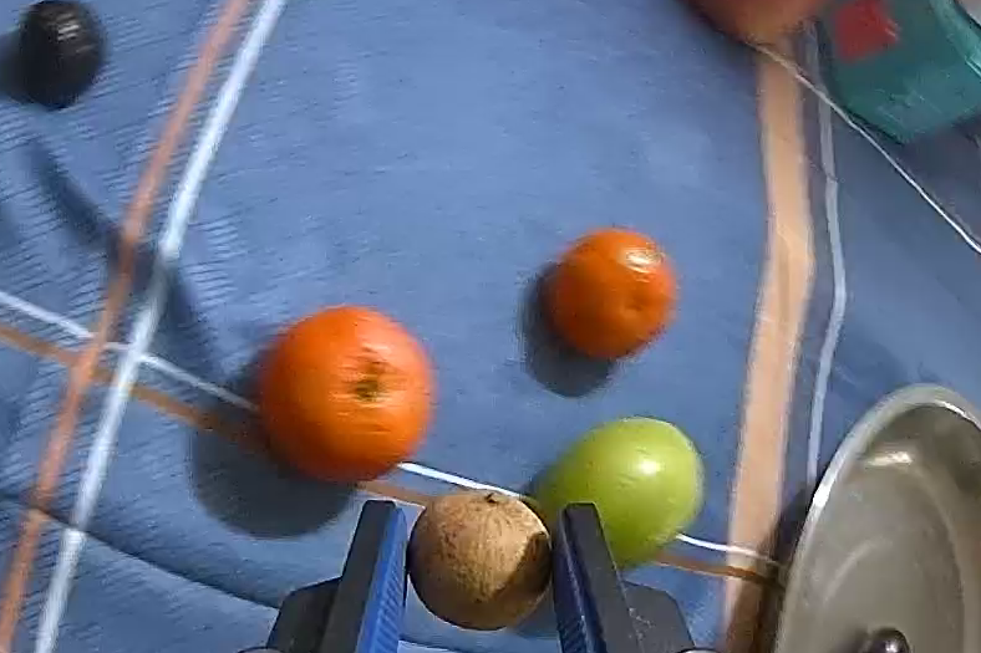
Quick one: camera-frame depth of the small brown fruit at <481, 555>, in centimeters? Roughly 11.5 centimeters
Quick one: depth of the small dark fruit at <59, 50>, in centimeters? Roughly 15.7 centimeters
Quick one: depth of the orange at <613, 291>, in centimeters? Roughly 20.6 centimeters
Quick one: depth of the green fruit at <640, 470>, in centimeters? Roughly 18.9 centimeters
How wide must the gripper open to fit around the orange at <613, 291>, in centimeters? Roughly 3.7 centimeters
